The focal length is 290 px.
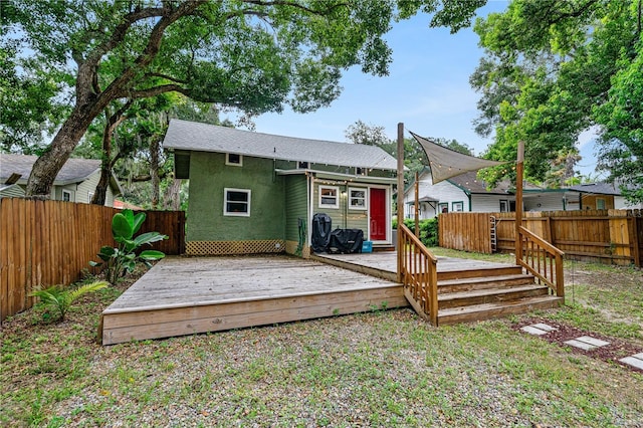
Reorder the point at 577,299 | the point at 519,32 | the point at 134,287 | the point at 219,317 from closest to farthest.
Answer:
1. the point at 219,317
2. the point at 134,287
3. the point at 577,299
4. the point at 519,32

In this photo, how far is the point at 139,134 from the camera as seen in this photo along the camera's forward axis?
12.4 meters

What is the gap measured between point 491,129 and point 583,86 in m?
11.8

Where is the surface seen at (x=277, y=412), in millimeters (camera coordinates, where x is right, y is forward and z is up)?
(-316, 2061, -1434)

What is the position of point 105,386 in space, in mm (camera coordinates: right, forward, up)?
(-1762, 2332, -1409)

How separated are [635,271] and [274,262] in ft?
30.5

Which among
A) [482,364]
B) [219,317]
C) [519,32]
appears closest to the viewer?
[482,364]

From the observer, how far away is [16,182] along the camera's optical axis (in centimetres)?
1015

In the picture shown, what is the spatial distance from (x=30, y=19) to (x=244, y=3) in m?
4.79

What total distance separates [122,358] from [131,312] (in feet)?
1.62

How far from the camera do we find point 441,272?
5.00 metres

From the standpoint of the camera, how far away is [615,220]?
8.18 meters

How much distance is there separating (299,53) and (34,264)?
29.5 ft

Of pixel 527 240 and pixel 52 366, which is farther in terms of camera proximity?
pixel 527 240

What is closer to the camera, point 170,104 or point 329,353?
point 329,353

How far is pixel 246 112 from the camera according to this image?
9.05m

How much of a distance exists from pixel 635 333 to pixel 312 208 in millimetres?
6835

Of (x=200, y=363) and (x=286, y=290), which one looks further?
(x=286, y=290)

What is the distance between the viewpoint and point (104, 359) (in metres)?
2.76

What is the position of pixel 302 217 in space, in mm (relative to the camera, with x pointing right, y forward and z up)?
(-587, 9000, -111)

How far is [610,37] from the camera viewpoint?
27.3 feet

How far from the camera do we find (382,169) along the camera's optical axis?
1198 cm

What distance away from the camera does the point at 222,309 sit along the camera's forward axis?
140 inches
